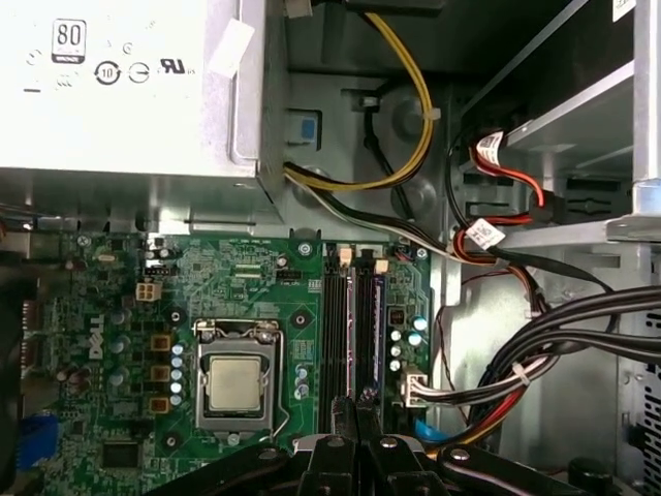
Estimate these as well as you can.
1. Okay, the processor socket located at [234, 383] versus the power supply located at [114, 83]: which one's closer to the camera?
The power supply
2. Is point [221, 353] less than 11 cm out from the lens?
Nope
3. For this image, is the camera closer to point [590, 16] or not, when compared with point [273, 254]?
Yep
